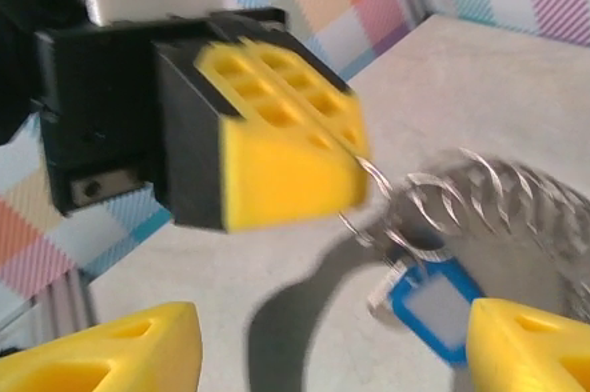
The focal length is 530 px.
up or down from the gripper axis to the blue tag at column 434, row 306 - down
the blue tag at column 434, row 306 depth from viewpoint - 14 cm
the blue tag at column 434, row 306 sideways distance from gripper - right by 3 cm
